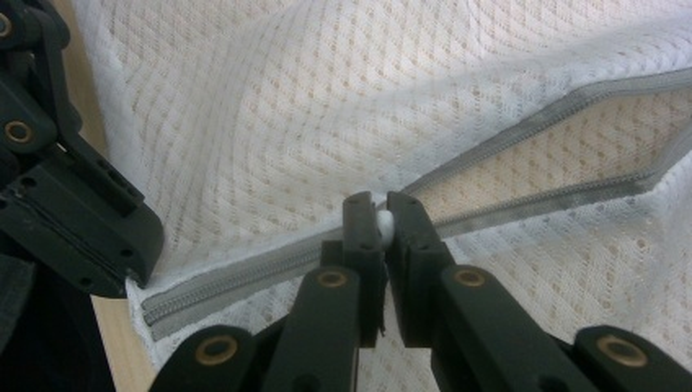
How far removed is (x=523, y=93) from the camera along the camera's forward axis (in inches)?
4.83

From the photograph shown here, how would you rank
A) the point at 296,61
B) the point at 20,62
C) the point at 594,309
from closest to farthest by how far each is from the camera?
the point at 20,62, the point at 594,309, the point at 296,61

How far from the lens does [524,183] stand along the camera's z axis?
12.6cm

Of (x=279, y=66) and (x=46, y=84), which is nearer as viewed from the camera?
(x=46, y=84)

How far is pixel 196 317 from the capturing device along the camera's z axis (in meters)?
0.084

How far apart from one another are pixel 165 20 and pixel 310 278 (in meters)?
0.141

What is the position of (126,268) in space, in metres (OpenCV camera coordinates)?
(-0.059, 0.020, 0.094)

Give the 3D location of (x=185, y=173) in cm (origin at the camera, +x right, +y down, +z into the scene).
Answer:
(-6.1, -0.8, 13.4)

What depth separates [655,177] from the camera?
0.114m

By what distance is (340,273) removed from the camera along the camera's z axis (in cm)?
7.0

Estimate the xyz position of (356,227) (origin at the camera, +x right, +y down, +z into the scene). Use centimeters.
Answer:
(0.3, 0.7, 8.3)

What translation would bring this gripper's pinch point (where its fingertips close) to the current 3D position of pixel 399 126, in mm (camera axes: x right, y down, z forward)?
(10, -31, 15)

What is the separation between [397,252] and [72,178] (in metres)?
0.082

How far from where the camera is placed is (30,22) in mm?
79

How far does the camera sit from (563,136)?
0.126 metres

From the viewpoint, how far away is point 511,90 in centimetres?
12.3

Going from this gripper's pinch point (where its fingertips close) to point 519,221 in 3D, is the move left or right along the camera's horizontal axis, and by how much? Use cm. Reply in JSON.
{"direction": "right", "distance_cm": 4.9}

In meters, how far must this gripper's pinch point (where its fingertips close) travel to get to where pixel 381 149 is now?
0.027

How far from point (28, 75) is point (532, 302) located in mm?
155

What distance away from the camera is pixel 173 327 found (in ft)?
0.278

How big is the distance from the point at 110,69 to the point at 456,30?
0.142m

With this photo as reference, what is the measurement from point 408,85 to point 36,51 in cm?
10.9

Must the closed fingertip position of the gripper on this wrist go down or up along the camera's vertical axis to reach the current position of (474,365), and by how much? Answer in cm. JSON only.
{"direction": "down", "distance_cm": 1.9}

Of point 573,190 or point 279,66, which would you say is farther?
point 279,66

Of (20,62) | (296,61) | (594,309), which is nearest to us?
(20,62)

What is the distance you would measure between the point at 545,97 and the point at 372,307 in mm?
99

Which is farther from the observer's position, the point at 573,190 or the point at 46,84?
the point at 573,190
